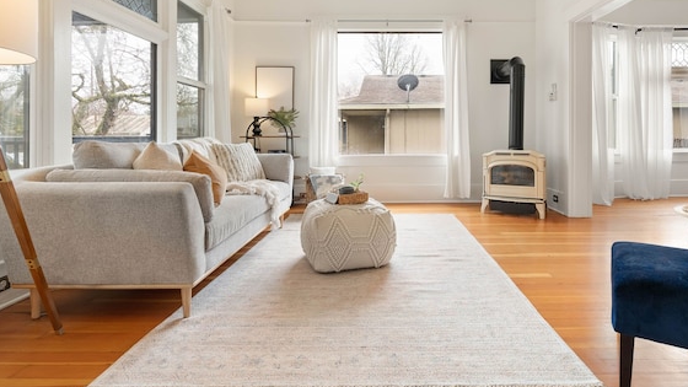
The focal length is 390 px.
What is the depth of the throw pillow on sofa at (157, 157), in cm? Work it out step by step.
Edge pixels: (132, 164), (182, 165)
True size: about 31.1 cm
Size in pixels = sqrt((182 - 132)^2 + (165 - 164)^2) = 50 px
Depth = focal length * true size / size in pixels = 390 * 31.1 / 50 = 242.6 cm
